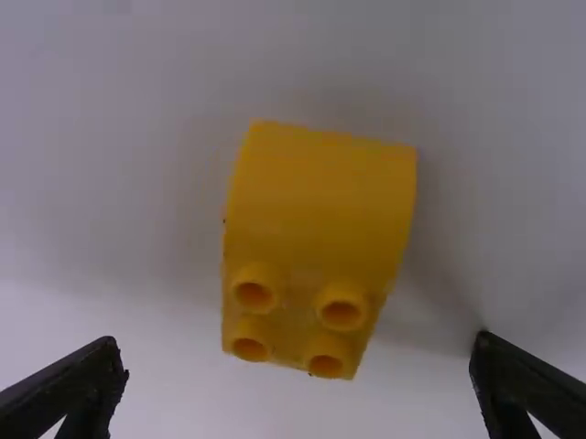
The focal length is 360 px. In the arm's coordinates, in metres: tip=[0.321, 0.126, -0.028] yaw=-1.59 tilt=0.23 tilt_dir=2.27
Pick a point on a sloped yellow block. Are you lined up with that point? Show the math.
Sloped yellow block: at (316, 220)
Going straight down, the gripper lands at: (302, 327)
Error right in the picture ≈ 0.005 m
Error up in the picture ≈ 0.049 m
Picture right, in the arm's axes = (cos(yaw), sin(yaw)) = (cos(-1.59), sin(-1.59)) = (-0.019, -1.000)
Picture up, in the arm's axes = (-sin(yaw), cos(yaw)) = (1.000, -0.019)
Move = error right * picture right + error up * picture up = 0.005 * (-0.019, -1.000) + 0.049 * (1.000, -0.019) = (0.049, -0.006) m
New position = tip + move = (0.321, 0.126) + (0.049, -0.006) = (0.370, 0.120) m
Length of the move = sqrt(0.049^2 + (-0.006)^2) = 0.049 m
Lined up (within 0.02 m)? 0.049 >= 0.02, so no
